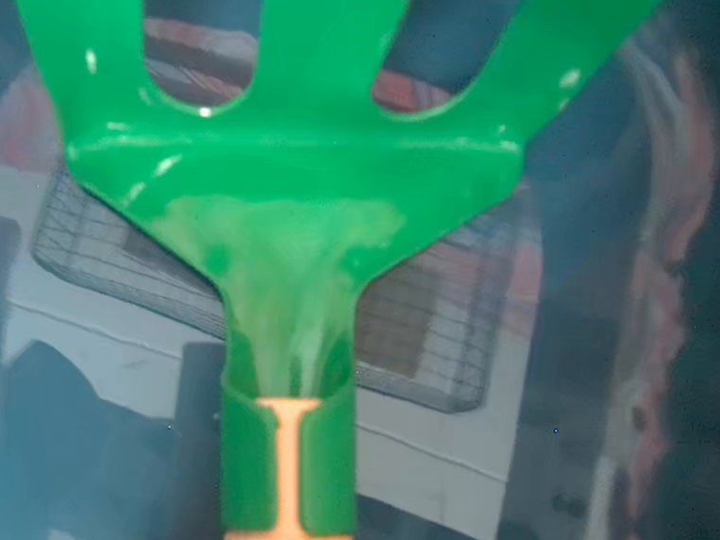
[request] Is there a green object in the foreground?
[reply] Yes, a large green object fills much of the foreground.
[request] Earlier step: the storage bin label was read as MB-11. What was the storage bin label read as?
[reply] MB-11
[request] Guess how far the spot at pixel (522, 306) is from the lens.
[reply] 0.120 m.
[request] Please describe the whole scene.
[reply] A green pronged tool with an orange part at its base is close to the camera. Behind it is a blurry, shiny background with pale and dark patches, a grid-patterned shape and some pinkish areas.
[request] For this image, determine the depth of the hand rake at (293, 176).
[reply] 0.096 m.
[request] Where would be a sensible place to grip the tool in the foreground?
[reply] By its handle, below the prongs.
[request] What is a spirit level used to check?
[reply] Whether a surface is level or plumb.
